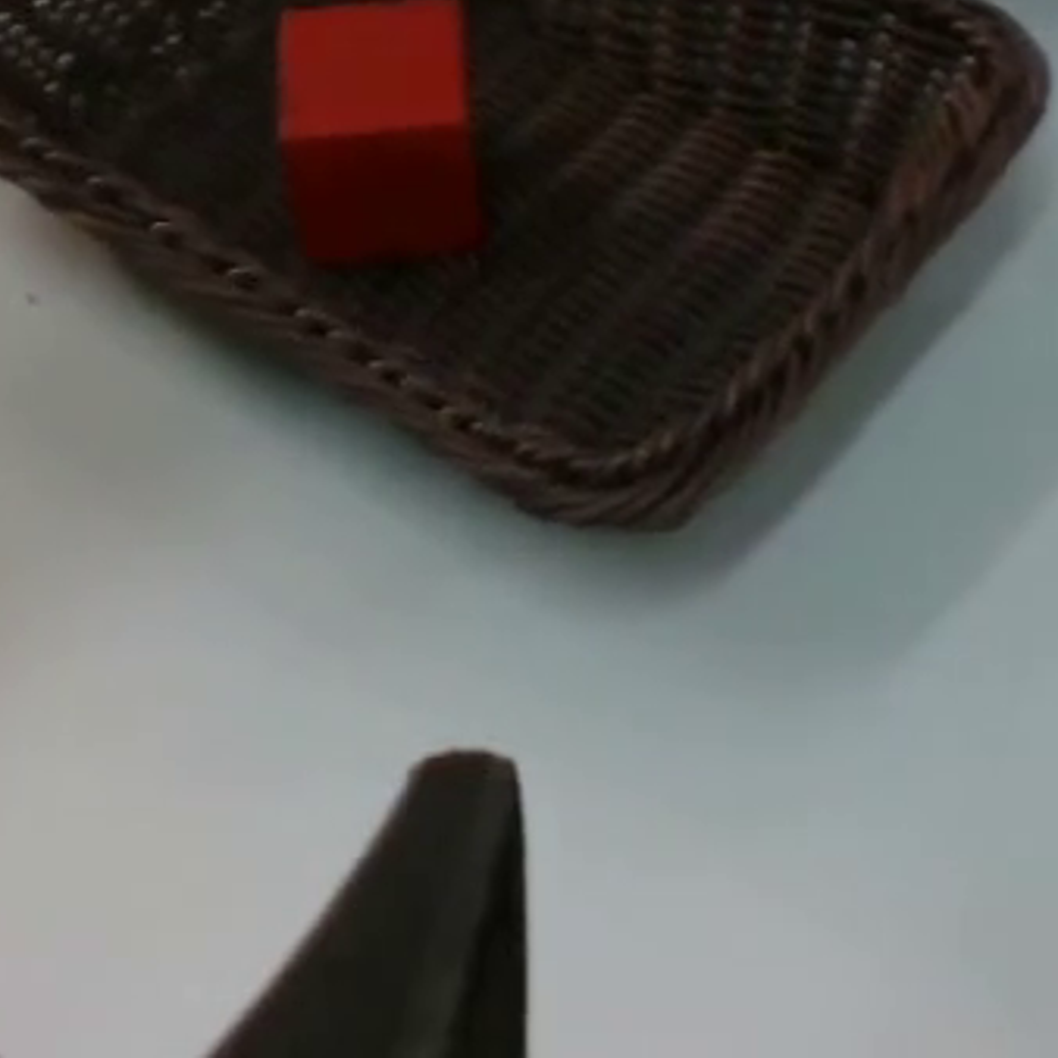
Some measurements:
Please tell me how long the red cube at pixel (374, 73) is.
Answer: 6.8 centimetres
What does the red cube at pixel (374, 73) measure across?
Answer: 4.7 centimetres
